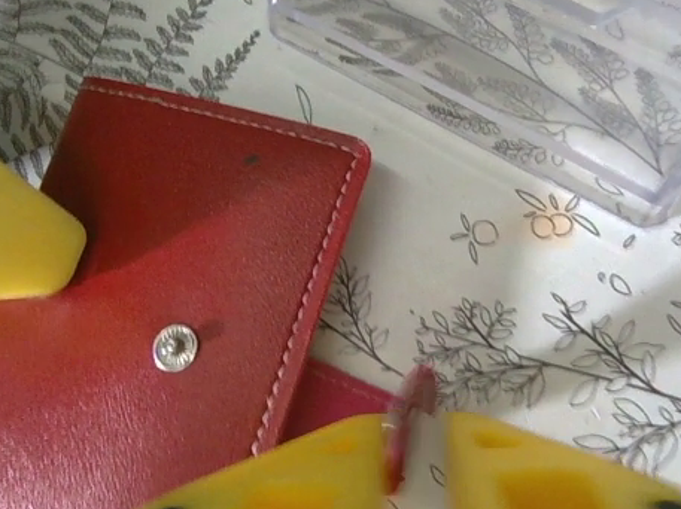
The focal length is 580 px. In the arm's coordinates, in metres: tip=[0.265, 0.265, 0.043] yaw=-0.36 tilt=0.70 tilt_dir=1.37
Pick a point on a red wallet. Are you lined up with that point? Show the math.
Red wallet: pixel (82, 408)
Going straight down, the gripper lands at: (434, 425)
Gap right in the picture ≈ -0.070 m
Gap up in the picture ≈ 0.005 m
Picture right, in the arm's axes = (cos(yaw), sin(yaw)) = (cos(-0.36), sin(-0.36)) = (0.936, -0.352)
Picture up, in the arm's axes = (-sin(yaw), cos(yaw)) = (0.352, 0.936)
Move = gap right · picture right + gap up · picture up = -0.070 · (0.936, -0.352) + 0.005 · (0.352, 0.936) = (-0.064, 0.029) m
Target = tip + move = (0.265, 0.265) + (-0.064, 0.029) = (0.201, 0.294) m
Length of the move = √((-0.064)² + 0.029²) = 0.070 m
Lined up (within 0.02 m)? 0.070 ≥ 0.02, so no
